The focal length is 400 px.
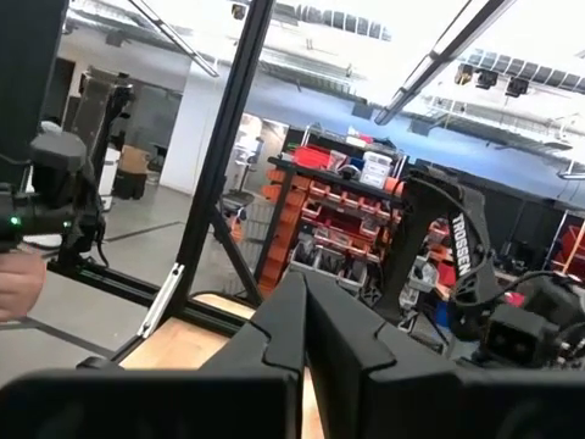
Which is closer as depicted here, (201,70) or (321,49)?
(321,49)

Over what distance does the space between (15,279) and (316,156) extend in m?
2.298

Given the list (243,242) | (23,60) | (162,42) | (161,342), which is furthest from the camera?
(162,42)

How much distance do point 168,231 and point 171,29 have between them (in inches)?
93.73

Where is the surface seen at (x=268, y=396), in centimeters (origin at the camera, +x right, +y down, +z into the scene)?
(-0.2, 1.6, 3.4)

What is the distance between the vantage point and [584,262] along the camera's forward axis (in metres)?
3.935

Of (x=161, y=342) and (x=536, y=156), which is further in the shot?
(x=536, y=156)

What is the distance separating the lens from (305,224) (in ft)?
7.858

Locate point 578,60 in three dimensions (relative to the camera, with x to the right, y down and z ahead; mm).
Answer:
(2517, -1407, 3690)

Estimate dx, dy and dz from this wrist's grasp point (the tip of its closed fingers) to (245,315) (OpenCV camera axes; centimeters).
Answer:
(-10.0, 17.9, 70.5)

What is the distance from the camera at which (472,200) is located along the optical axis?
61.9cm

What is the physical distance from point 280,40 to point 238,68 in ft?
13.084

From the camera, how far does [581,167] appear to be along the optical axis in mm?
4606

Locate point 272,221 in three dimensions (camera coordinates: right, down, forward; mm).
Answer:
(-138, 12, 2628)

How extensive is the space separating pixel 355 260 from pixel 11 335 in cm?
184.9

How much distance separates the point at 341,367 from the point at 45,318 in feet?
8.008

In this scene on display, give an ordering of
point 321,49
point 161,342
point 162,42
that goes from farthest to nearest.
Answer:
point 162,42, point 321,49, point 161,342

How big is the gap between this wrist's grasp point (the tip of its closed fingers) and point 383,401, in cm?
5.8

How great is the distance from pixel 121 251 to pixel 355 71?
303.3 cm

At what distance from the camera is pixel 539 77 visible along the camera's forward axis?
12.492 ft

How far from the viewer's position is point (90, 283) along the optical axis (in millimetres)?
749

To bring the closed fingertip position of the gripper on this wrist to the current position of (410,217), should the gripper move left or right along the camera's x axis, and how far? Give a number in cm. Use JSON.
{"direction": "right", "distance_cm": 19.3}

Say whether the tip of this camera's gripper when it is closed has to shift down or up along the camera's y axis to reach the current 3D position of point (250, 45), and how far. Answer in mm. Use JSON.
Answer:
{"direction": "up", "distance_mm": 317}

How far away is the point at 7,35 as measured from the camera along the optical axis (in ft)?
5.067

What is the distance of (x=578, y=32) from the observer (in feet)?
10.955

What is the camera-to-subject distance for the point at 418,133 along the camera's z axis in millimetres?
4815
